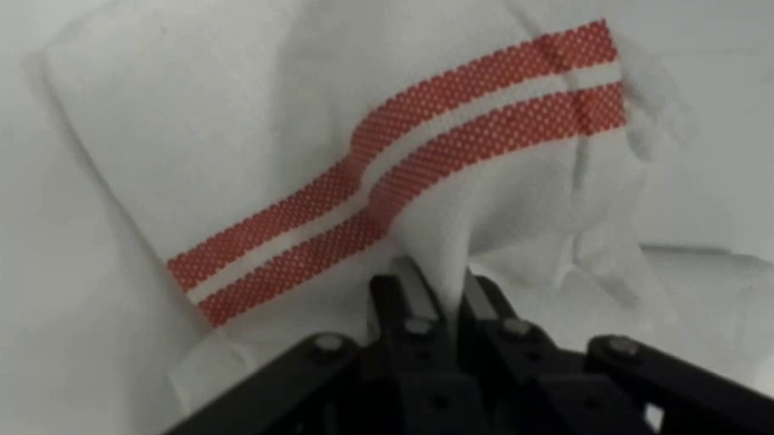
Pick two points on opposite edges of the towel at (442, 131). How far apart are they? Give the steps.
Physical size: about 17.2 cm
Endpoints: (106, 183), (677, 96)
Apparent size = sqrt((677 - 106)^2 + (183 - 96)^2) = 578 px
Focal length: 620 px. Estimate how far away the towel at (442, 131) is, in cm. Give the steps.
Distance = focal length * physical size / apparent size = 620 * 17.2 / 578 = 18.4 cm
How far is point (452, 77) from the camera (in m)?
0.161
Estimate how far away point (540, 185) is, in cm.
16.4
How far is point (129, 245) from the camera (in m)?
0.184
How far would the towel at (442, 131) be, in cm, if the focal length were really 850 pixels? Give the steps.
Distance = focal length * physical size / apparent size = 850 * 17.2 / 578 = 25.3 cm
